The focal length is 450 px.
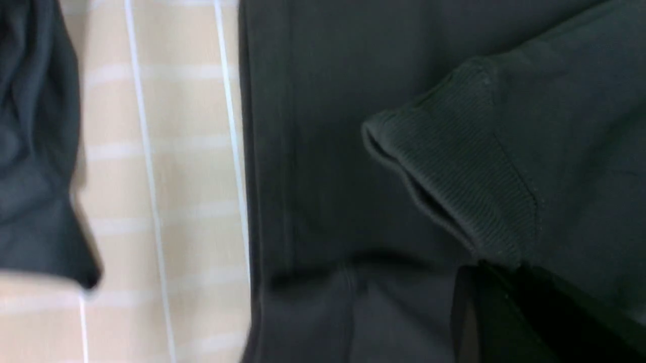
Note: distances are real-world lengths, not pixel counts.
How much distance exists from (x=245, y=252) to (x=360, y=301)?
71 mm

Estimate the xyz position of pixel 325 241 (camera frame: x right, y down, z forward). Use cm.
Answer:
(0.1, 3.0, 25.3)

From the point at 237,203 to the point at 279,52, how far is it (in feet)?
0.270

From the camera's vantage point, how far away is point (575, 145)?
10.83 inches

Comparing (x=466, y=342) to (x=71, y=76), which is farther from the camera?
(x=71, y=76)

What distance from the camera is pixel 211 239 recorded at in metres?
0.241

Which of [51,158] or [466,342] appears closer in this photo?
[466,342]

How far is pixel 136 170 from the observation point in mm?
227

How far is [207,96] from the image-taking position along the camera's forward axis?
0.234 m

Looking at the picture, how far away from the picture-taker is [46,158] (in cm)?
21.4

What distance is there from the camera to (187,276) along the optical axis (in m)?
0.240

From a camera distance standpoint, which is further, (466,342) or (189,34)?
(189,34)

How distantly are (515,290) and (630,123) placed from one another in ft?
0.782

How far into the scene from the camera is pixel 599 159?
279mm

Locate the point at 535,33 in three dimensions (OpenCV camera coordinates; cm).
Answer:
(12.6, -9.2, 27.3)

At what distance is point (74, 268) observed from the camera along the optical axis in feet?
0.722

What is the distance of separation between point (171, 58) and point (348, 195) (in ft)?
0.382
